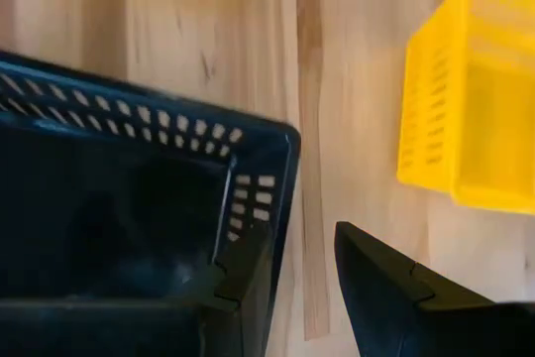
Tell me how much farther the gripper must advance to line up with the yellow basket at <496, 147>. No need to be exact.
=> 5 inches
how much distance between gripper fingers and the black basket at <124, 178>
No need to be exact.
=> 4 inches
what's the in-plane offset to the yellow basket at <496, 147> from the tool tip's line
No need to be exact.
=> right 6 inches, up 0 inches
